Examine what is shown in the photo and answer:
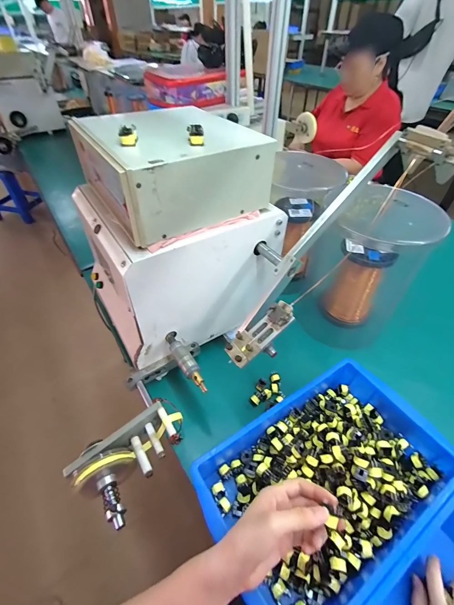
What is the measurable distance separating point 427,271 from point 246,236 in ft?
2.812

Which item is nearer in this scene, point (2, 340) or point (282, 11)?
point (282, 11)

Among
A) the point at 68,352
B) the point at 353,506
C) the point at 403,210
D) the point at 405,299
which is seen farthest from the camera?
the point at 68,352

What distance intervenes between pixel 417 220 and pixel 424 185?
2.071 metres

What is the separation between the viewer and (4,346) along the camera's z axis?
143.8 cm

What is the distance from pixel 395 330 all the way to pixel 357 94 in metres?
0.953

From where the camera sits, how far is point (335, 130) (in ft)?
4.143

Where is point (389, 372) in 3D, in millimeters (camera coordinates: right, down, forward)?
(597, 257, 1046)

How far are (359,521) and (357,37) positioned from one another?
4.844 feet

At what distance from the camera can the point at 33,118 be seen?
1.638m

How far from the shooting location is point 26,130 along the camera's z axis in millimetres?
1619

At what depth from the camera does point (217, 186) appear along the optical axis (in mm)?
431

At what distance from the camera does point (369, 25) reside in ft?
3.371

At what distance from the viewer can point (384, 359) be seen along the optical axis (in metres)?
1.064

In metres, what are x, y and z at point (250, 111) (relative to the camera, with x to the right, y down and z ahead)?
(0.071, -0.584, 0.867)

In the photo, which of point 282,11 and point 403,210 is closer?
point 403,210

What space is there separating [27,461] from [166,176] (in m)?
1.774

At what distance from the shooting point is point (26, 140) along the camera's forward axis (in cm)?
164.5

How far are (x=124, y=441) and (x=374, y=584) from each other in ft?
1.276

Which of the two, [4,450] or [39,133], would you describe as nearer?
[4,450]

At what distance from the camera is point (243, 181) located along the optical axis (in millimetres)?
449

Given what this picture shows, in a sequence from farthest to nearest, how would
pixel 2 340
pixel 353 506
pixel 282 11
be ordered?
pixel 2 340
pixel 282 11
pixel 353 506

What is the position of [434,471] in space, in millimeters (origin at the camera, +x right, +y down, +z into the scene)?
(324, 263, 444)
